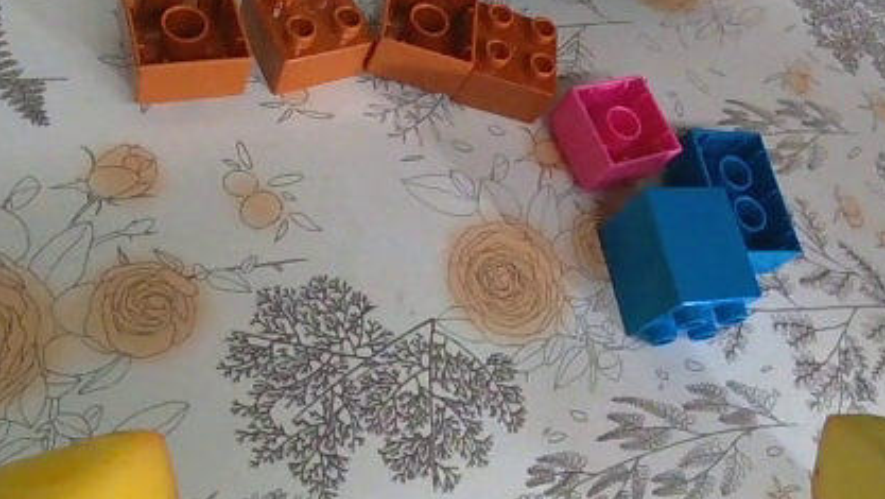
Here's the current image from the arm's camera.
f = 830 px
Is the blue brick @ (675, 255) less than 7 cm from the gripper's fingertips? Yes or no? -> No.
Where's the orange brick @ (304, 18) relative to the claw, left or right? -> left
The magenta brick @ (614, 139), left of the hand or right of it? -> right
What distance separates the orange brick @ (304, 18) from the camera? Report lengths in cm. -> 25.1
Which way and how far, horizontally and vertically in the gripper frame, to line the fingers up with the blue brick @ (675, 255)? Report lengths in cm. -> right 5.7, then down 6.2
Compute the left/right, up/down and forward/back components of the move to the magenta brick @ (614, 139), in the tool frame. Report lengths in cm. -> right 4.3, then down 4.2, then forward 18.4
